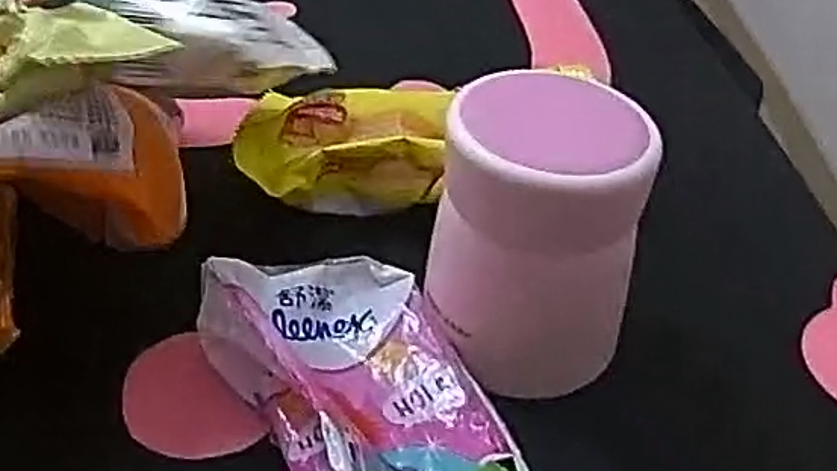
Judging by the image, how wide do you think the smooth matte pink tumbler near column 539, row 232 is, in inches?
Approximately 1.8 in.
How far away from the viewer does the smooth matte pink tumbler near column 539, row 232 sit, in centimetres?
Approximately 20.1 cm.
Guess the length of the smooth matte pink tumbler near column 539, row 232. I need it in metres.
Approximately 0.080 m.
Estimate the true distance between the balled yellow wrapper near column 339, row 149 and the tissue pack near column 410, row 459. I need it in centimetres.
Approximately 11.3 cm.
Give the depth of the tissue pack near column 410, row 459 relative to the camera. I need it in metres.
Approximately 0.186 m.
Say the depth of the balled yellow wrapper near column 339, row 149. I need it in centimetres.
Approximately 26.9 cm.
